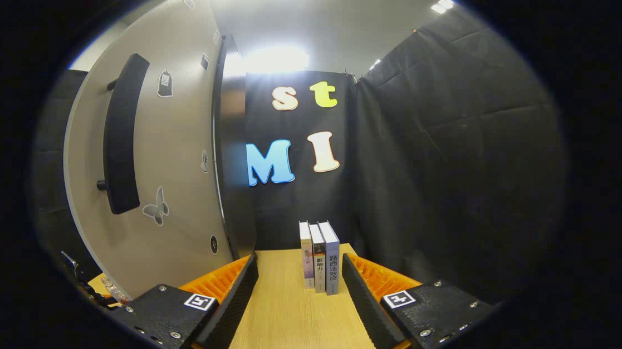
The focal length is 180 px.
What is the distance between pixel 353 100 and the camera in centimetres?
121.4

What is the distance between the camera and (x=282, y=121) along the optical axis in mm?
1123

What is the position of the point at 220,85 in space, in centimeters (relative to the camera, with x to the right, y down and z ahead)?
(-21.5, -24.9, 34.7)

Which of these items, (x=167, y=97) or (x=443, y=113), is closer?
(x=167, y=97)

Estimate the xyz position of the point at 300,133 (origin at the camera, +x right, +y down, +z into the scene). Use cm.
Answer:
(-6.2, -30.5, 113.0)

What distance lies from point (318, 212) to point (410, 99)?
889 mm

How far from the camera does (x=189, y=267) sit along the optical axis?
19.0 centimetres

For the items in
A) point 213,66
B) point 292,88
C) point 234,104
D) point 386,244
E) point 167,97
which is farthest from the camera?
point 292,88

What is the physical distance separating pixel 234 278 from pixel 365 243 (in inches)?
40.09

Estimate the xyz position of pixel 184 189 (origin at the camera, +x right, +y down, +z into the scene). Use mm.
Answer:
(-200, 27, 233)

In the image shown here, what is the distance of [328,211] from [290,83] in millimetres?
1077

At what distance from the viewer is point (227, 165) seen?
1.358ft

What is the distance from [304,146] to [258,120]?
37.3 centimetres

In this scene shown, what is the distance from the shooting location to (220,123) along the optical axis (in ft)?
1.188

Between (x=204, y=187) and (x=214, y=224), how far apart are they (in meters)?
0.099

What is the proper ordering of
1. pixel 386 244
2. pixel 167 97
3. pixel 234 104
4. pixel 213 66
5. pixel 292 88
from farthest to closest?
1. pixel 292 88
2. pixel 386 244
3. pixel 234 104
4. pixel 213 66
5. pixel 167 97

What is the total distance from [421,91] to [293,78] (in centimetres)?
95.4

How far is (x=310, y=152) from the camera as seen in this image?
111.2 cm

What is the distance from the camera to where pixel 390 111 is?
89.3 centimetres

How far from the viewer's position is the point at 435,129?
0.630 m

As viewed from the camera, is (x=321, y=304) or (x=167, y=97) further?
(x=321, y=304)

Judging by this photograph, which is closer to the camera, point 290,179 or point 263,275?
point 263,275

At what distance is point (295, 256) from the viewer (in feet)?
2.312
